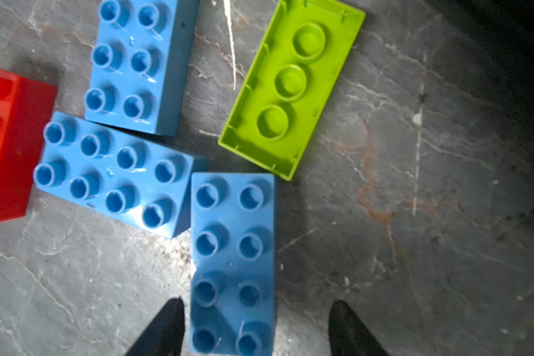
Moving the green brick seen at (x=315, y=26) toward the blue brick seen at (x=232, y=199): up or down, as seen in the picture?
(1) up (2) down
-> 2
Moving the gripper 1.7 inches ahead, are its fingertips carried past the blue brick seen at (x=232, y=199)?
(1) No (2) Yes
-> 2
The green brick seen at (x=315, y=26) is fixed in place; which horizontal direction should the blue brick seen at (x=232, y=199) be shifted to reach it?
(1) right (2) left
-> 1
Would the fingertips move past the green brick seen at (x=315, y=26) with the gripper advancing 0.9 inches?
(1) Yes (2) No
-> 2
